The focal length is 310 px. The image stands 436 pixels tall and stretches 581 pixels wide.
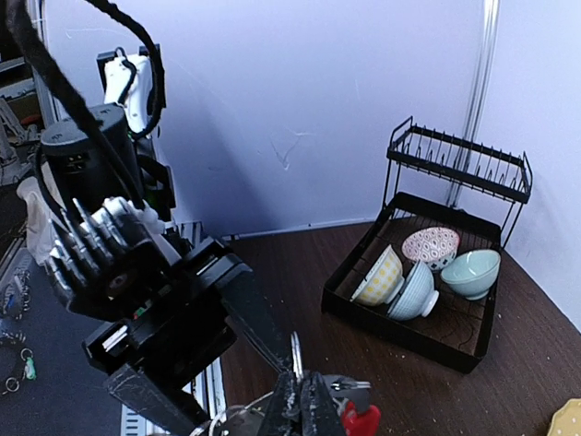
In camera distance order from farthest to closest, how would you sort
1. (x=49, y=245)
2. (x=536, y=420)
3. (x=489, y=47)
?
(x=489, y=47) → (x=49, y=245) → (x=536, y=420)

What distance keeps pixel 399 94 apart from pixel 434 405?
64.2 centimetres

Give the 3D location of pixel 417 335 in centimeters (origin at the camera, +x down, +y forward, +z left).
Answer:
(17.4, 41.3, -18.6)

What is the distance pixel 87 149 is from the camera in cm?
13.5

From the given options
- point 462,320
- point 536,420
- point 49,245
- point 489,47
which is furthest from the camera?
point 489,47

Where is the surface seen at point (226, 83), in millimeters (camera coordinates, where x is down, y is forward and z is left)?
(-271, 584, 130)

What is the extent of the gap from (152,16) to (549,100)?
2.728ft

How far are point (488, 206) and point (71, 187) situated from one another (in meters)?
0.878

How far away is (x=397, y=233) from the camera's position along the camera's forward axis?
71.3cm

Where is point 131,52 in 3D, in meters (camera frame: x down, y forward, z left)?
(-0.319, 0.494, 0.309)

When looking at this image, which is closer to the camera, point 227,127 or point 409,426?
point 409,426

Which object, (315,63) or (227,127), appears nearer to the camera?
(315,63)

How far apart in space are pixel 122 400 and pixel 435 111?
2.706 ft

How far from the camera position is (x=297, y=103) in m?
0.639

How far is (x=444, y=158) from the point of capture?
773mm

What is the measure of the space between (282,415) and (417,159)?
49.7cm

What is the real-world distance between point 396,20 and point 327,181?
1.363 feet

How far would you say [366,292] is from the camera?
18.52 inches

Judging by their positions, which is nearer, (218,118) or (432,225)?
(218,118)

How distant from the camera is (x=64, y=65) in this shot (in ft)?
1.518

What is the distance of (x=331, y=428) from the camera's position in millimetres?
61

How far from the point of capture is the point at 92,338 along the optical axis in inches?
5.17

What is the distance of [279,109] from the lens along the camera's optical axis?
64.1cm
